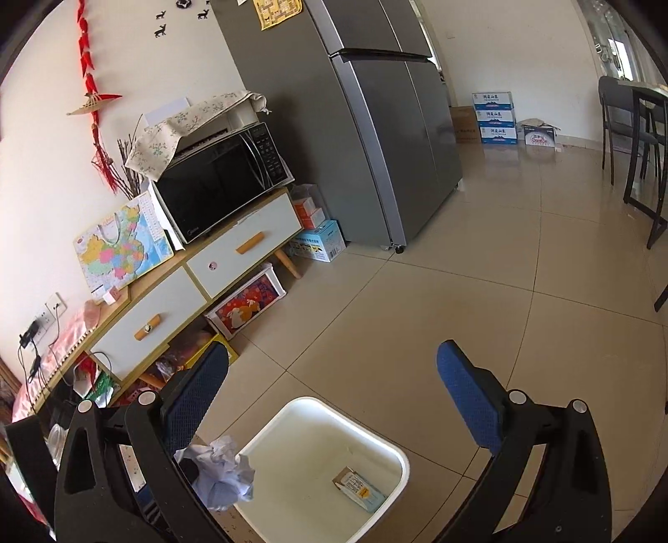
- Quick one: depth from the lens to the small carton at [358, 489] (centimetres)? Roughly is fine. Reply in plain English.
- From the lens, the small carton at [358, 489] is about 36 cm away.
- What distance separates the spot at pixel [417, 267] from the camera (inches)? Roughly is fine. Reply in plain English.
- The estimated depth of the spot at pixel [417, 267] from the camera is 37 in.
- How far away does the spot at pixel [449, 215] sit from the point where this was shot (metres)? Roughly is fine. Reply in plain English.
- Measured from the camera, the spot at pixel [449, 215] is 1.16 m away.
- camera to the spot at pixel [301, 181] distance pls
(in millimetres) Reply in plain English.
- The spot at pixel [301, 181] sits 1146 mm from the camera.
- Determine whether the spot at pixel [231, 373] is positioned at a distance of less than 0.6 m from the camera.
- No.
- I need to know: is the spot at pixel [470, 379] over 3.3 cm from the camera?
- Yes.
